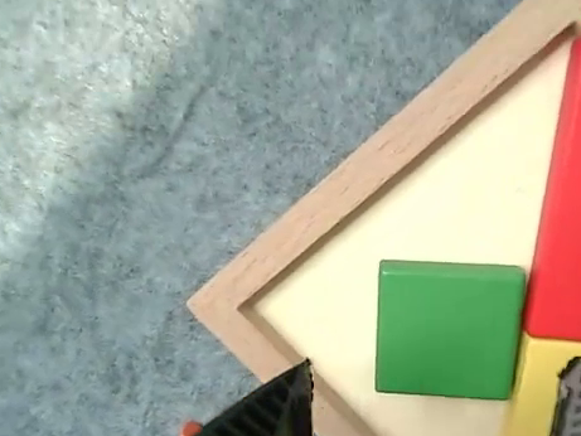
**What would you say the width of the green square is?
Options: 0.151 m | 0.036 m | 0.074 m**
0.036 m

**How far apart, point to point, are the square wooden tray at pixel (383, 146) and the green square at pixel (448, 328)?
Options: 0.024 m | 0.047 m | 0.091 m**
0.047 m

